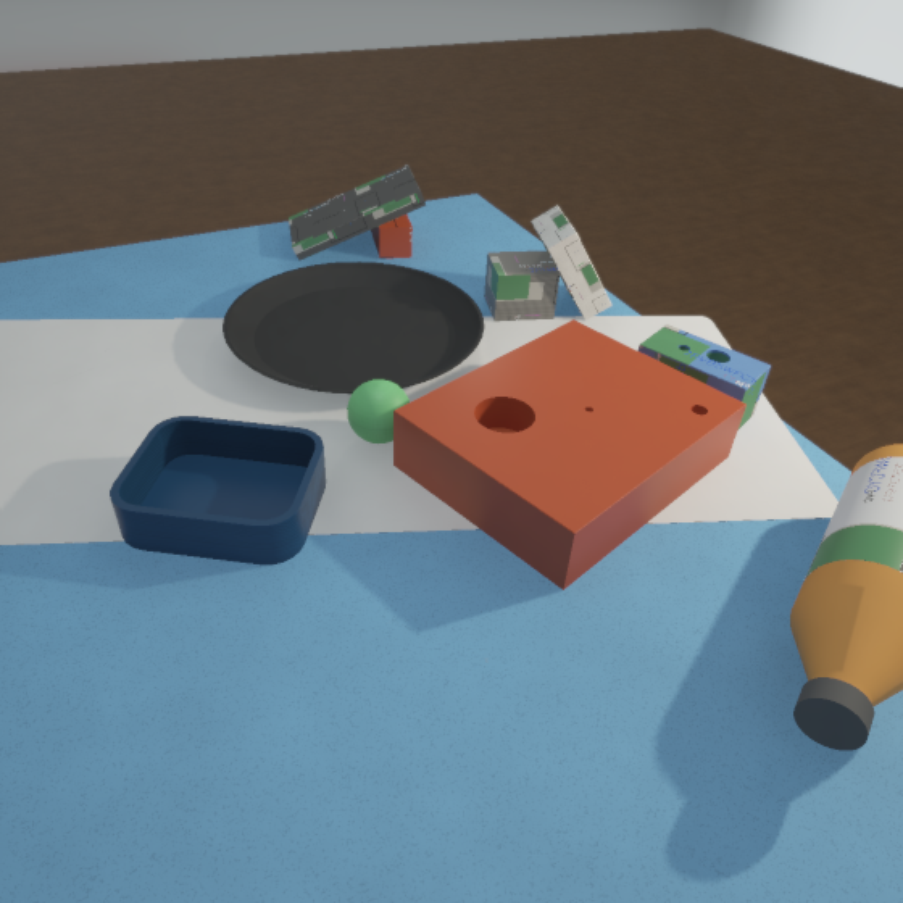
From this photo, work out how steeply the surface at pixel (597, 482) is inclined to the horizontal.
0 deg.
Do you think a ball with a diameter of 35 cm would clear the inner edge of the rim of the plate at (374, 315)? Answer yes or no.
No.
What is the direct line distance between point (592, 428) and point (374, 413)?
14 cm.
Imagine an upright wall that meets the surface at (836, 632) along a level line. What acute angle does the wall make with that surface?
48 deg.
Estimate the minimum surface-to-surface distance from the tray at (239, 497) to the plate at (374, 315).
6 cm.
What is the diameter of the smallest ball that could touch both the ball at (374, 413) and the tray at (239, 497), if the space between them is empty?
3 cm.
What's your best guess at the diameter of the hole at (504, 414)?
4 cm.
